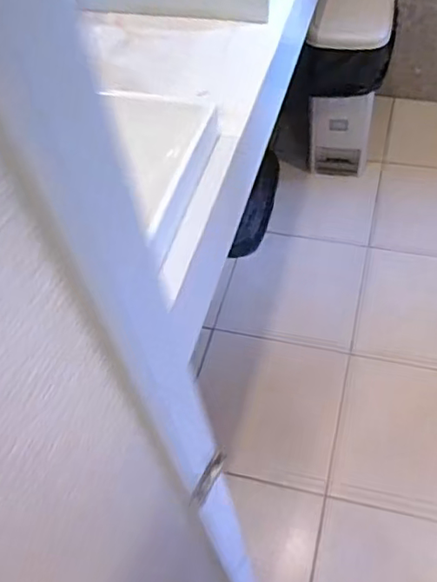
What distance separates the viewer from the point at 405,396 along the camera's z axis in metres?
1.542

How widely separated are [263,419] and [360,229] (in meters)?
0.738

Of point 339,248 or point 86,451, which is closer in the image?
point 86,451

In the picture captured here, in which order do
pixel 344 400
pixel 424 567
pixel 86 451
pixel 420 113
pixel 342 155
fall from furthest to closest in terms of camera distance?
pixel 420 113
pixel 342 155
pixel 344 400
pixel 424 567
pixel 86 451

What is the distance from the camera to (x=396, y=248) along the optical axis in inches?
71.86

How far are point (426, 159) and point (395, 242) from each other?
0.430 metres

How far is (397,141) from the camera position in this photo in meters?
2.121

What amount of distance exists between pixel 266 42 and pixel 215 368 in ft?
2.807

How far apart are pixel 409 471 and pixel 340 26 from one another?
1.229 metres

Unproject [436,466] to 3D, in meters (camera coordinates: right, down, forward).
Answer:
(0.558, 0.450, 1.467)

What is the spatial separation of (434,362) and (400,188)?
0.685 meters

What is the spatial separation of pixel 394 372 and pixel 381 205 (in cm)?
63.1

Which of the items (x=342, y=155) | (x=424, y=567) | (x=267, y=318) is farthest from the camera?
(x=342, y=155)

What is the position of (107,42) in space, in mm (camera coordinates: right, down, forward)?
(-211, -473, 1122)

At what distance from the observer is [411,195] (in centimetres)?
196.3

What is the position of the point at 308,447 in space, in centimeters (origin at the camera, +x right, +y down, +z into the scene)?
(22.7, 39.2, 145.5)

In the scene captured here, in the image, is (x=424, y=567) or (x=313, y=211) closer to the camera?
(x=424, y=567)

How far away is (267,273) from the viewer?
1.837 metres

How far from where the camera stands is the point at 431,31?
206.3 centimetres

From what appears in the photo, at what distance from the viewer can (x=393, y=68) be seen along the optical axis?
2.207m

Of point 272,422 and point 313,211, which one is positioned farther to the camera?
point 313,211

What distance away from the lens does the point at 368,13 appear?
1.650m

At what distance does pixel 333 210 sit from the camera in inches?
77.31
